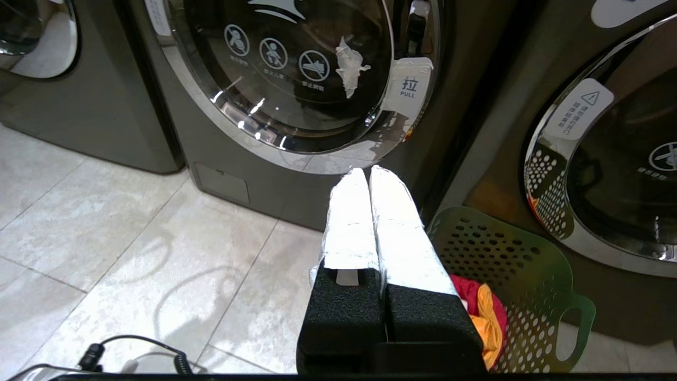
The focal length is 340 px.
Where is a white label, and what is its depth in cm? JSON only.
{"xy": [588, 98], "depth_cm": 49.2}
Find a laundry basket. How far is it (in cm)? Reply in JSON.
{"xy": [492, 253], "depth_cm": 80.5}
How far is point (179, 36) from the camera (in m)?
0.680
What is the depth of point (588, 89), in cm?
48.5
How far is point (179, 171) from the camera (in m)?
1.161
